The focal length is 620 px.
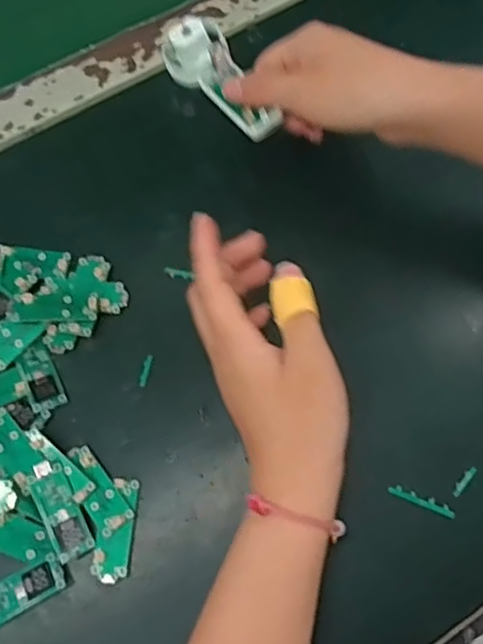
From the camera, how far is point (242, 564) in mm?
295

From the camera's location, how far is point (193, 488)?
0.36 metres

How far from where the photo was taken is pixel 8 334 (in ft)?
1.24

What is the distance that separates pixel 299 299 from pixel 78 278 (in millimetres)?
156

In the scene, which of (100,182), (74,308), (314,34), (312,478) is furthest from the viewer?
(100,182)

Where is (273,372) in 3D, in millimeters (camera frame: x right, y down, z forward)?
(15, 23, 292)

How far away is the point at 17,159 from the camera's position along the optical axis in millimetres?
435

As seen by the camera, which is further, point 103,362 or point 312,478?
point 103,362

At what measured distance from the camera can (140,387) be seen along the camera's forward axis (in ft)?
1.24

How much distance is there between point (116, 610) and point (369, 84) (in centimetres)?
31.2

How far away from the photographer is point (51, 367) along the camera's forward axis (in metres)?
0.38

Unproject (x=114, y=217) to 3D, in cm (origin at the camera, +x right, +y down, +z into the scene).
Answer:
(-8.3, -7.0, 41.5)

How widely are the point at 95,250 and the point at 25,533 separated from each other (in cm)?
17.0

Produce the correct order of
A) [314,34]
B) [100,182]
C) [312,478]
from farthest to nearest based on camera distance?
[100,182], [314,34], [312,478]

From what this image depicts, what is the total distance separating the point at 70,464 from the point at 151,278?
11.9cm

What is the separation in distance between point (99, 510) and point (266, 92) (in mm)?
250

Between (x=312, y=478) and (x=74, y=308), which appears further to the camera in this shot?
(x=74, y=308)

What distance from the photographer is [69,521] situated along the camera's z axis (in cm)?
34.7

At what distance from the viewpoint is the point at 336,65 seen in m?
0.34

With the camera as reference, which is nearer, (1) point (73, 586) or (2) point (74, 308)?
(1) point (73, 586)

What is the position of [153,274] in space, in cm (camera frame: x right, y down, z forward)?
(-5.5, -3.0, 39.8)

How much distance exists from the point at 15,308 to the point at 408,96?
0.26 metres

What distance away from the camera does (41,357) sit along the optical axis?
0.38 metres
